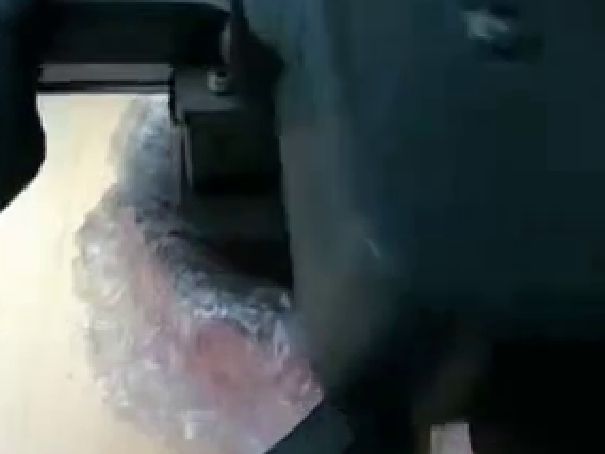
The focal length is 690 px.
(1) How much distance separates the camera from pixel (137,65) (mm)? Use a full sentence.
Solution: Pixel (137,65) is at a depth of 118 millimetres.
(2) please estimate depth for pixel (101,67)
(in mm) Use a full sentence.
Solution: From where the picture was taken, pixel (101,67) is about 117 millimetres away.
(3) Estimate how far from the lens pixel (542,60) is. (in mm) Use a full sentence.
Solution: From the lens, pixel (542,60) is about 62 millimetres away.
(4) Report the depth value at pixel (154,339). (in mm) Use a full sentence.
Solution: Pixel (154,339) appears at a camera distance of 130 millimetres.
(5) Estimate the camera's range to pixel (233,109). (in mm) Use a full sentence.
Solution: The picture puts pixel (233,109) at a depth of 115 millimetres.
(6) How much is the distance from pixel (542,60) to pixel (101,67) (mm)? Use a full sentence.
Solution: As the crow flies, pixel (542,60) to pixel (101,67) is 78 millimetres.
